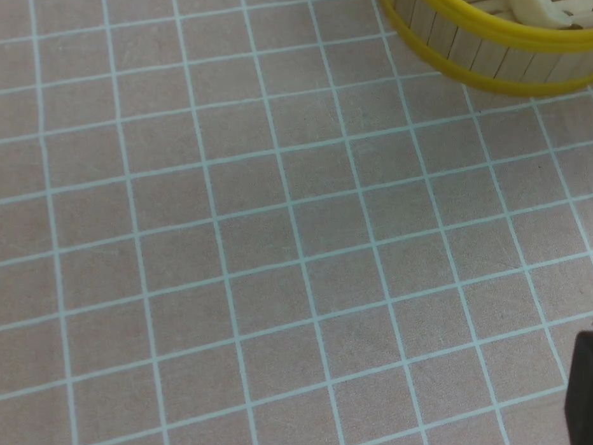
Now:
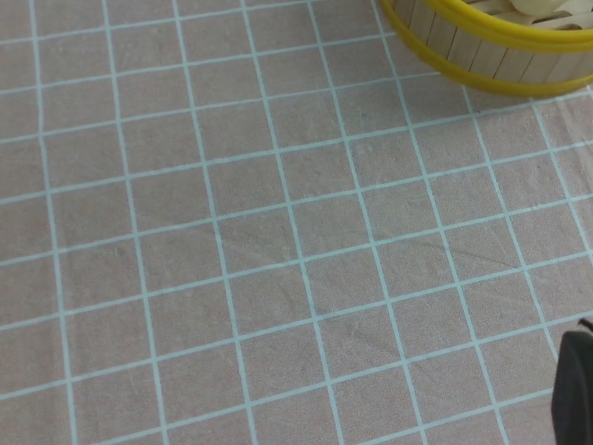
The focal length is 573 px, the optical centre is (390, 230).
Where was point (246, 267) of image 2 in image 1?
[247, 267]
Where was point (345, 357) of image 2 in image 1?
[345, 357]
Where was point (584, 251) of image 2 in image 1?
[585, 251]
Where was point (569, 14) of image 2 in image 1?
[570, 13]
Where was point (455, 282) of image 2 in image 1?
[456, 283]
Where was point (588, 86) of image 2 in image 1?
[589, 86]
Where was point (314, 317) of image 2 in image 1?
[315, 317]
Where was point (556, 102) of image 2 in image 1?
[557, 101]
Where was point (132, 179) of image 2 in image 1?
[133, 179]
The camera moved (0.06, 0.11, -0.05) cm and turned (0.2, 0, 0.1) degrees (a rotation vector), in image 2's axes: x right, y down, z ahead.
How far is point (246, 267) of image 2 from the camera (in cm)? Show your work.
In image 1: (247, 267)
Lens distortion: small
Without the rotation = (247, 267) rotated by (-0.2, 0, -0.1) degrees = (247, 269)
Shift in y = 269 − 267 = 2 px, too small to triangulate
Depth by eye ≈ 37.2 cm
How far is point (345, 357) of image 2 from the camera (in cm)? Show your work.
In image 1: (345, 357)
Lens distortion: small
Without the rotation = (345, 357) rotated by (-0.2, 0, -0.1) degrees = (345, 359)
Shift in y = 359 − 357 = 2 px, too small to triangulate
Depth by eye ≈ 36.0 cm
